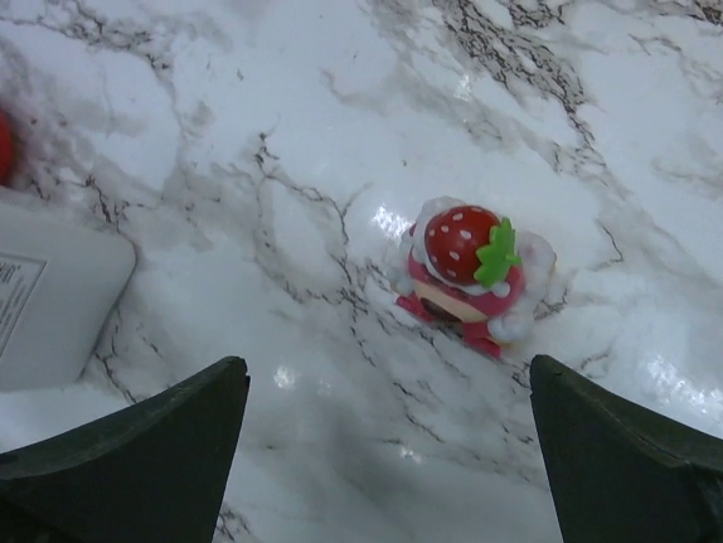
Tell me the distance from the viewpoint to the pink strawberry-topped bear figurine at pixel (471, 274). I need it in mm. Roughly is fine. About 125 mm
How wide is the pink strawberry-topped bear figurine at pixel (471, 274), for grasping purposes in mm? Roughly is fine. About 50 mm
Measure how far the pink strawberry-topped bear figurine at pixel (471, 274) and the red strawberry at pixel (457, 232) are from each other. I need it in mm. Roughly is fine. About 11 mm
